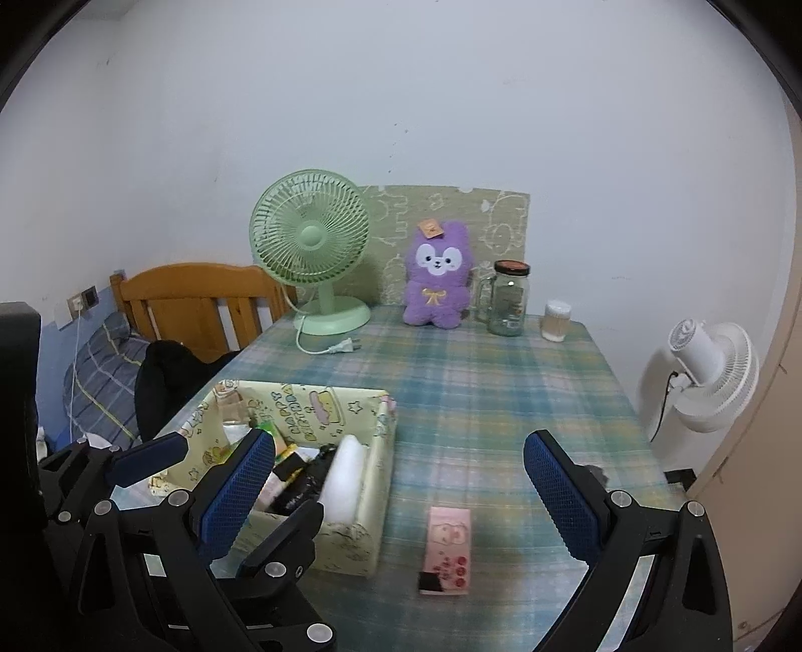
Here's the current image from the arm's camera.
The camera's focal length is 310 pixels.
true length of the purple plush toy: 18.6cm.
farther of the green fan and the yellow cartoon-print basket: The green fan.
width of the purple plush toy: 12.3cm.
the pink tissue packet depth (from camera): 21.9cm.
